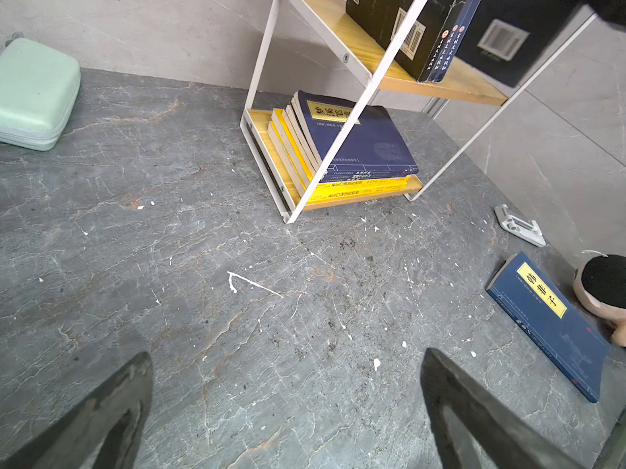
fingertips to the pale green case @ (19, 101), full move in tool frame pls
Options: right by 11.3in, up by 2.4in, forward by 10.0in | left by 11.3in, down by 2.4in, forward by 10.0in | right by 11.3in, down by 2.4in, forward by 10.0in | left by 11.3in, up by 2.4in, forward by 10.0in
left by 11.3in, up by 2.4in, forward by 10.0in
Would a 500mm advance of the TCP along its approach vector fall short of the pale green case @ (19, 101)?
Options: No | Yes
No
